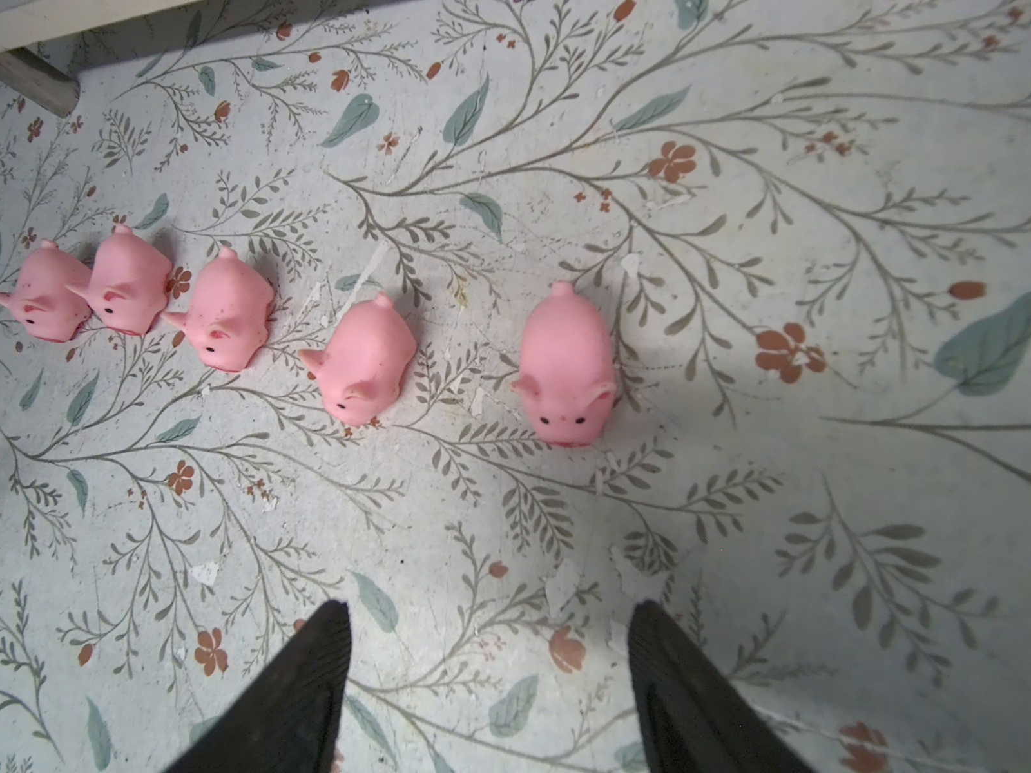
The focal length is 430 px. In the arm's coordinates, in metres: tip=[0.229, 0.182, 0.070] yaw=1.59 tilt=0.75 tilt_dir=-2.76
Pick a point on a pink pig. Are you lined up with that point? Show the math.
Pink pig: pixel (566, 379)
Going straight down, the gripper lands at: (541, 570)
Error right in the picture: about 0.014 m
Error up in the picture: about 0.058 m
Picture right, in the arm's axes = (cos(yaw), sin(yaw)) = (cos(1.59), sin(1.59)) = (-0.019, 1.000)
Picture up, in the arm's axes = (-sin(yaw), cos(yaw)) = (-1.000, -0.019)
Move = error right * picture right + error up * picture up = 0.014 * (-0.019, 1.000) + 0.058 * (-1.000, -0.019) = (-0.058, 0.013) m
Target = tip + move = (0.229, 0.182) + (-0.058, 0.013) = (0.171, 0.195) m
Distance to move = sqrt((-0.058)^2 + 0.013^2) = 0.059 m
Lined up (within 0.02 m)? 0.059 >= 0.02, so no
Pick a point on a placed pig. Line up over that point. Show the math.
Placed pig: pixel (124, 294)
Going straight down, the gripper lands at: (541, 570)
Error right in the picture: about -0.195 m
Error up in the picture: about 0.113 m
Picture right, in the arm's axes = (cos(yaw), sin(yaw)) = (cos(1.59), sin(1.59)) = (-0.019, 1.000)
Picture up, in the arm's axes = (-sin(yaw), cos(yaw)) = (-1.000, -0.019)
Move = error right * picture right + error up * picture up = -0.195 * (-0.019, 1.000) + 0.113 * (-1.000, -0.019) = (-0.109, -0.197) m
Target = tip + move = (0.229, 0.182) + (-0.109, -0.197) = (0.120, -0.015) m
Distance to move = sqrt((-0.109)^2 + (-0.197)^2) = 0.225 m
Already lined up (within 0.02 m)? 0.225 >= 0.02, so no
